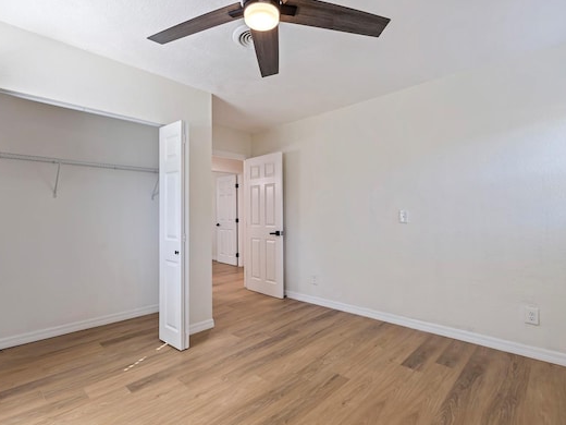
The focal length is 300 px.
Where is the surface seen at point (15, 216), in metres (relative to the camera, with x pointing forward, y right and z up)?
(2.90, -2.62, -0.04)

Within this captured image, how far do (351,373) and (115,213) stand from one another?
3.11 meters

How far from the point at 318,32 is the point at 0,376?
11.8ft

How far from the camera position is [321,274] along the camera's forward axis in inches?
163

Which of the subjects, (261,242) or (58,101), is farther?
(261,242)

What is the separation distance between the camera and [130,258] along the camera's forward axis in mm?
3692

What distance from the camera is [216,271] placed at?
640 centimetres

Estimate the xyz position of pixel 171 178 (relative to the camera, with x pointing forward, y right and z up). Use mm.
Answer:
(2892, -1088, 334)

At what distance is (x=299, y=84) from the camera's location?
3.14 meters

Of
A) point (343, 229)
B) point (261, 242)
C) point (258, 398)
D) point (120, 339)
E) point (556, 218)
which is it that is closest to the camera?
point (258, 398)

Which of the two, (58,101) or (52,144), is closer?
(58,101)

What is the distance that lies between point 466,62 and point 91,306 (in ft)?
15.0

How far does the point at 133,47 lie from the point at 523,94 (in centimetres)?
336

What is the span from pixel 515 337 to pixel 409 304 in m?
0.93

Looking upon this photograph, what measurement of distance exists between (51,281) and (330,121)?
373 centimetres

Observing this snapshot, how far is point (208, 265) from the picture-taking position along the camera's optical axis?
3.28m

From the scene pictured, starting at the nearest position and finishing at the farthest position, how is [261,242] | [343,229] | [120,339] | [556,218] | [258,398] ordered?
[258,398], [556,218], [120,339], [343,229], [261,242]

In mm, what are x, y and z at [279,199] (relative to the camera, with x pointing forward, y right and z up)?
(4449, -59, 188)

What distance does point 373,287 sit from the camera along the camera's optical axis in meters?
3.61

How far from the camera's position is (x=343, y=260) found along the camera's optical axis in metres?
3.90

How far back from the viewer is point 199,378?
7.51 ft

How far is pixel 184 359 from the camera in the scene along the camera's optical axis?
2.60m

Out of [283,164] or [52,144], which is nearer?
[52,144]
